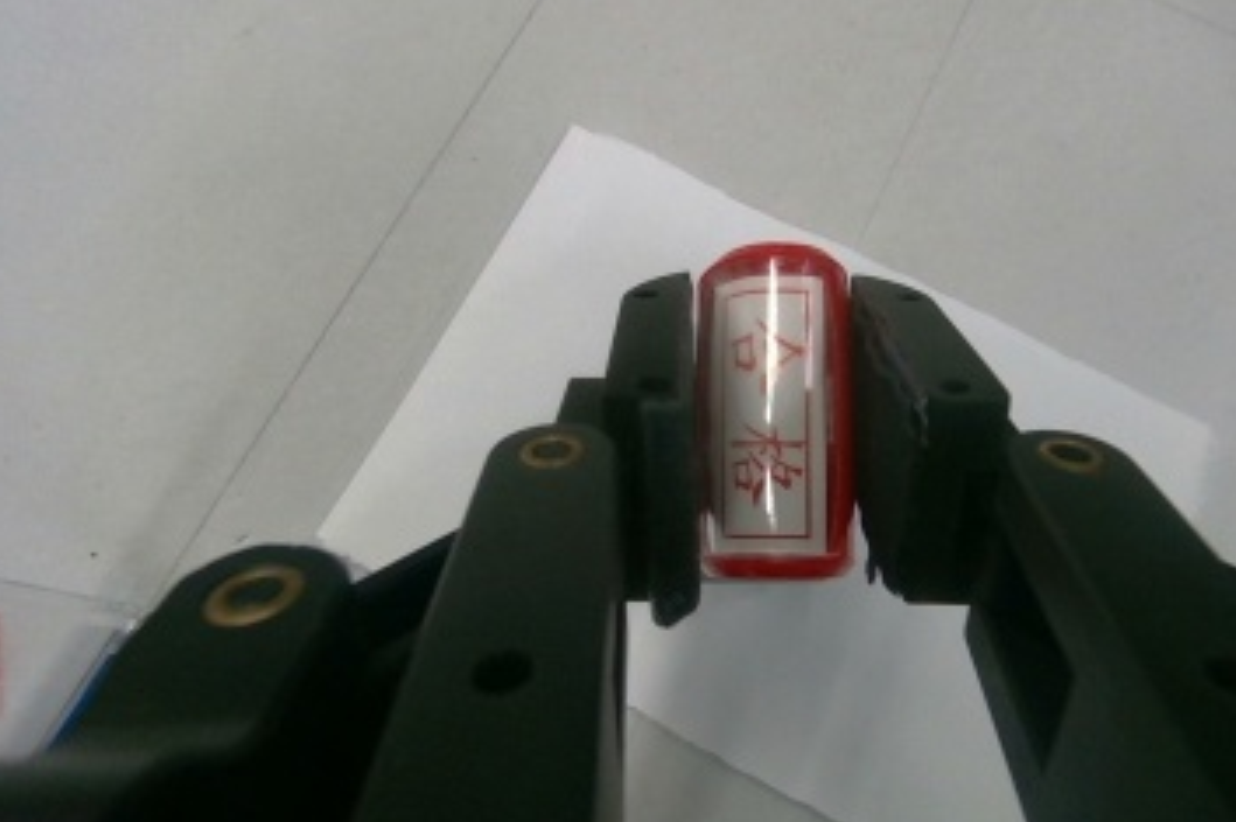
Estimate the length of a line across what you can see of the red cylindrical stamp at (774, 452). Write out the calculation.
Actual size ≈ 4.6 cm
Endpoints: (771, 246), (777, 574)
Apparent size = √((777 − 771)² + (574 − 246)²) = 328 px
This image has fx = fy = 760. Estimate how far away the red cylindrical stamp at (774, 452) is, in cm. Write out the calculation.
Depth = focal length × actual size / apparent size = 760 × 4.6 / 328 = 10.7 cm
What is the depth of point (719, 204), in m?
0.166
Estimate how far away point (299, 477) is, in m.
0.149
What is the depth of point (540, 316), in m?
0.158
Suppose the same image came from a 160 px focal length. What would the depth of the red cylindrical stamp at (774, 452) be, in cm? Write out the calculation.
Depth = focal length × actual size / apparent size = 160 × 4.6 / 328 = 2.2 cm
